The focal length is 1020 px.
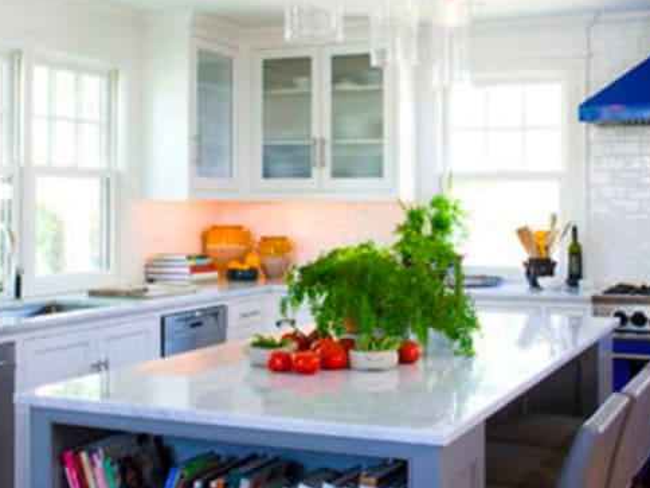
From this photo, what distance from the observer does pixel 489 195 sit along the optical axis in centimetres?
607

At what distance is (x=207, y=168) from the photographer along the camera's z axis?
19.5 ft

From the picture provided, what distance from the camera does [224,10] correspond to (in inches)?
227

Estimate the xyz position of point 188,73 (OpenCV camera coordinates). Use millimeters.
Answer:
(-753, -948, 5773)

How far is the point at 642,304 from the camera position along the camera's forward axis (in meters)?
5.00

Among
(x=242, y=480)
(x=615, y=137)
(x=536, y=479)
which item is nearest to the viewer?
(x=242, y=480)

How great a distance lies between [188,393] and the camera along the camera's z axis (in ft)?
8.05

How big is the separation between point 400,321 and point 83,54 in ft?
10.6

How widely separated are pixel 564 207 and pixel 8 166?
3019mm

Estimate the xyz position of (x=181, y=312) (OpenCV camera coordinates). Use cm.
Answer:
(-70, 34, 505)

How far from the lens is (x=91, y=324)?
4403 millimetres

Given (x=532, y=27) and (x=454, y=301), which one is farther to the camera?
(x=532, y=27)

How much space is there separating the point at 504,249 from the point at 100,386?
386 cm

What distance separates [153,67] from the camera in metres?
5.86

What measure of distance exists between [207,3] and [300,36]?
2.89m

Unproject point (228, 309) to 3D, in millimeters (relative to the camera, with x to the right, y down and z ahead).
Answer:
(-508, 352, 5485)

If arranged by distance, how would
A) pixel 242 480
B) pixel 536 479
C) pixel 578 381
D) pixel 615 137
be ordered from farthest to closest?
pixel 615 137, pixel 578 381, pixel 536 479, pixel 242 480

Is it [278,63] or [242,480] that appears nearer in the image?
[242,480]

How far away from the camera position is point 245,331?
566 cm

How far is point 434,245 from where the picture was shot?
2.91 meters

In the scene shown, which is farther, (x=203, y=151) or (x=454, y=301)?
(x=203, y=151)

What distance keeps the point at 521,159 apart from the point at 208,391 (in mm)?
3898

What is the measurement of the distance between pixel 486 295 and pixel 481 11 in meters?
1.59
